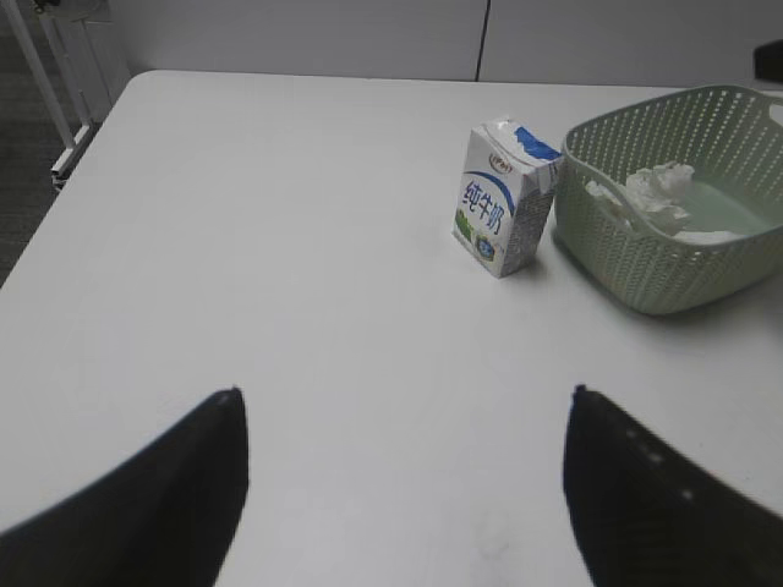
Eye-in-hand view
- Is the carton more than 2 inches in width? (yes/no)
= yes
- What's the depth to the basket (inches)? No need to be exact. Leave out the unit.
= 18
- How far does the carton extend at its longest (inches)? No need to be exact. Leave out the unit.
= 5
